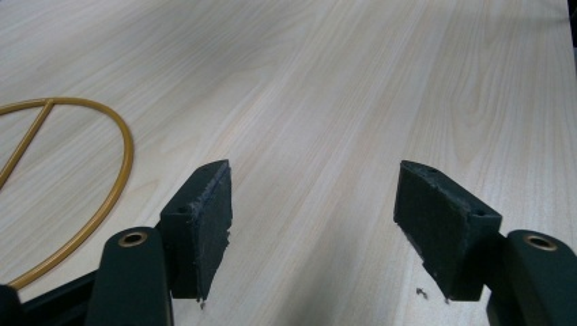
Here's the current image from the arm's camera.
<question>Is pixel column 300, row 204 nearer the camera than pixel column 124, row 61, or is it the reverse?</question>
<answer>Pixel column 300, row 204</answer>
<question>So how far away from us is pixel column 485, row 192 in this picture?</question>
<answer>17 centimeters</answer>
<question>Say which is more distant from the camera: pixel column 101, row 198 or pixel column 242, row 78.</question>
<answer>Pixel column 242, row 78</answer>
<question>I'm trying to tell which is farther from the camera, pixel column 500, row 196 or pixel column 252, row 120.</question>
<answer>Pixel column 252, row 120</answer>
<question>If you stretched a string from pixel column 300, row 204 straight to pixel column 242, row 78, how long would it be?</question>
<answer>13 centimeters</answer>
